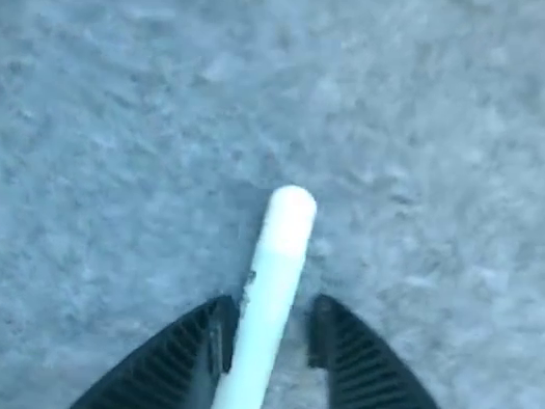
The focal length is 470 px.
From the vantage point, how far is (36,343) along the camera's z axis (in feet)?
0.470

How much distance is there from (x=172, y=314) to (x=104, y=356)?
0.99 inches

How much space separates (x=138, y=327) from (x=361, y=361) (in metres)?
0.075

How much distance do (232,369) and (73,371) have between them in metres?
0.056

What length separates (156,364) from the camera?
9.8cm

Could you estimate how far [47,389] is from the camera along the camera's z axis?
5.68 inches

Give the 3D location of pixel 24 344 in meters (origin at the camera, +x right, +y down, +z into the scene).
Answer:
(-0.077, 0.043, 0.143)

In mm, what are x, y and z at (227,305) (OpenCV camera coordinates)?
(-12, 27, 124)

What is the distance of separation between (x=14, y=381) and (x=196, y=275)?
6.6 centimetres

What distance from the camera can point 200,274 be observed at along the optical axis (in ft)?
0.471

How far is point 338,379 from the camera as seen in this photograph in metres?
0.095

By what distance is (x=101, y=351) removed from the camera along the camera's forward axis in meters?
0.144

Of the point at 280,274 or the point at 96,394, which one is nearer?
the point at 96,394

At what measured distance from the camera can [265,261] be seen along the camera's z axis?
0.124 metres

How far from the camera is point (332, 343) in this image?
4.20 inches

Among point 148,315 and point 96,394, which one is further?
point 148,315

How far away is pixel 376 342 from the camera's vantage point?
0.349ft

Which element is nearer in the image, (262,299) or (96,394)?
(96,394)

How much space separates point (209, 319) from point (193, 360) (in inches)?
0.60

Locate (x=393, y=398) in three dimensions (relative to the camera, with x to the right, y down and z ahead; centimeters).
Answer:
(2.3, 3.7, 8.9)

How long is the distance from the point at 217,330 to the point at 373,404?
0.043 meters
